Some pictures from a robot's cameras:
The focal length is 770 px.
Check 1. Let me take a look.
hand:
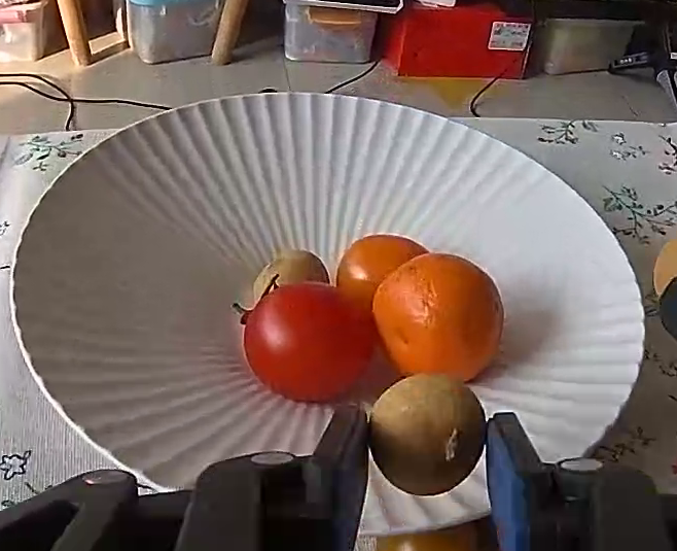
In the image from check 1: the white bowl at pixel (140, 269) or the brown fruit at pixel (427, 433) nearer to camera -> Comparing how far the white bowl at pixel (140, 269) and the brown fruit at pixel (427, 433) are from the camera, the nearer is the brown fruit.
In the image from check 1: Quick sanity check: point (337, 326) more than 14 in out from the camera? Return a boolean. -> False
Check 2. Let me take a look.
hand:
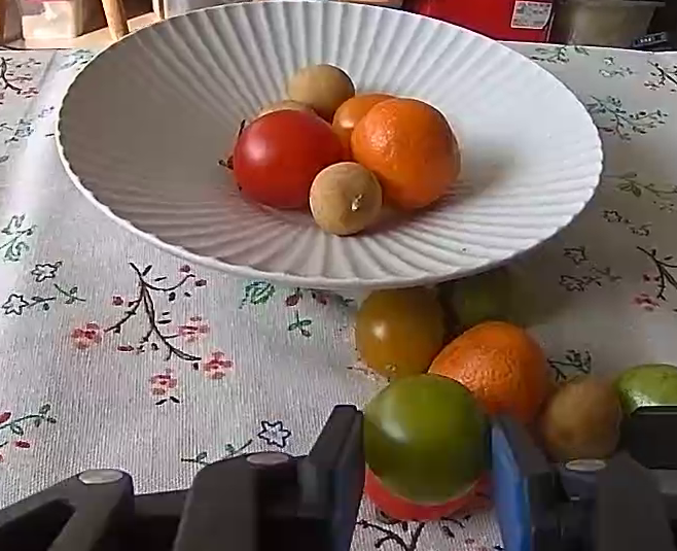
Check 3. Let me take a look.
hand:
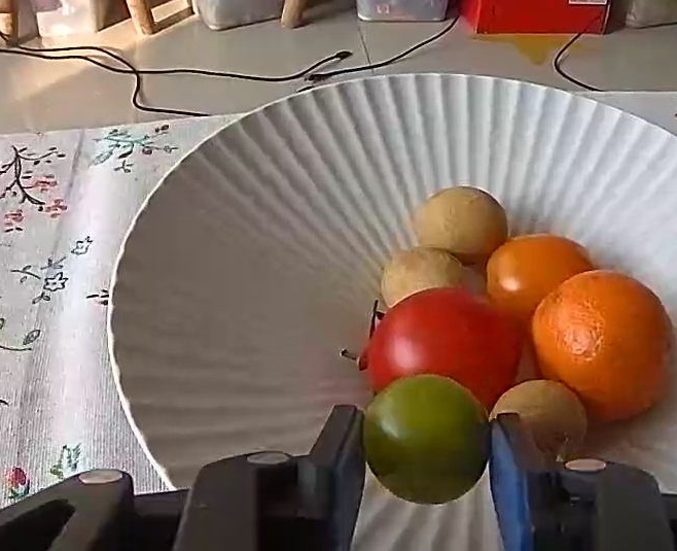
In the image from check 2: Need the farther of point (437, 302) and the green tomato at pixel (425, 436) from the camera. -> In terms of distance to the camera, between point (437, 302) and the green tomato at pixel (425, 436) the larger belongs to point (437, 302).
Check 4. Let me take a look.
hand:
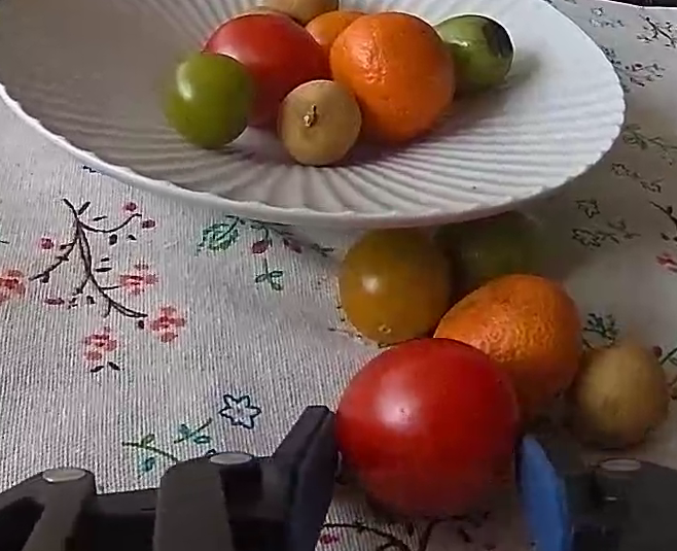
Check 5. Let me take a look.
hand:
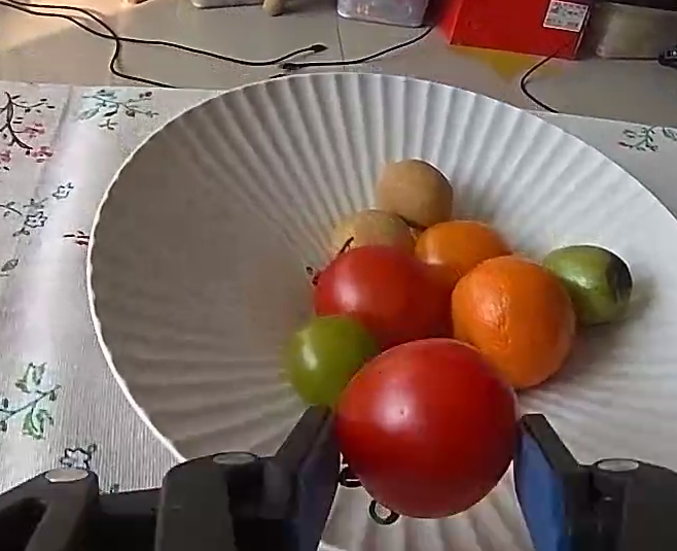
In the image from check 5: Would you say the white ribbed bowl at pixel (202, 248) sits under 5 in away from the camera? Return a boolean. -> False
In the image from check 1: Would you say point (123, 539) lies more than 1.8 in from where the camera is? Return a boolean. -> True
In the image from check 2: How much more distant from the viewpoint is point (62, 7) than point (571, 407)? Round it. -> The depth of point (62, 7) exceeds that of point (571, 407) by 37 in.
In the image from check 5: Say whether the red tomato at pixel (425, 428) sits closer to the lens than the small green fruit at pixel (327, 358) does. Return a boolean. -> True
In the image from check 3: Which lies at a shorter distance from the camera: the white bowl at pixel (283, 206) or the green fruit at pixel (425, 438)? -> Between the white bowl at pixel (283, 206) and the green fruit at pixel (425, 438), the one more in the foreground is the green fruit.
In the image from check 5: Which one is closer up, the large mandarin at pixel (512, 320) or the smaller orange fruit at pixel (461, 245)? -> Of the large mandarin at pixel (512, 320) and the smaller orange fruit at pixel (461, 245), the camera is closer to the large mandarin.
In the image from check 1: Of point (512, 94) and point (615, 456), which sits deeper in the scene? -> Between point (512, 94) and point (615, 456), the object deeper in the scene is point (512, 94).
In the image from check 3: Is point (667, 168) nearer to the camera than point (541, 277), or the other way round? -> For point (541, 277) versus point (667, 168), closer to the camera is point (541, 277).
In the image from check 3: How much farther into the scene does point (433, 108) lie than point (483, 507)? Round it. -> Relative to the camera, point (433, 108) is deeper than point (483, 507) by 4 in.
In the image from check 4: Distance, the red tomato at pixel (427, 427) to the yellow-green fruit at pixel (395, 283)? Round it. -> The yellow-green fruit at pixel (395, 283) lies at a distance from the red tomato at pixel (427, 427) of about 2 in.
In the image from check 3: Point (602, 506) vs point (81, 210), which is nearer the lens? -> Between point (81, 210) and point (602, 506), the nearer to the camera turns out to be point (602, 506).
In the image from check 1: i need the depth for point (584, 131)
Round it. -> From the lens, point (584, 131) is about 16 in away.
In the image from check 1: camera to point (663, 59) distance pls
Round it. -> Point (663, 59) sits 48 in from the camera.
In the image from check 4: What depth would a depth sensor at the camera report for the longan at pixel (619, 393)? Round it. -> In camera coordinates, the longan at pixel (619, 393) has a depth of 7 in.
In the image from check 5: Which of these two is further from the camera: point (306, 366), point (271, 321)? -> Of point (306, 366) and point (271, 321), the more distant from the viewpoint is point (271, 321).
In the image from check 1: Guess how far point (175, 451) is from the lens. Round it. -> Relative to the camera, point (175, 451) sits at a depth of 8 in.
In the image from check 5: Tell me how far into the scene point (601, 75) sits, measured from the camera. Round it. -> The distance from the camera to point (601, 75) is 47 in.
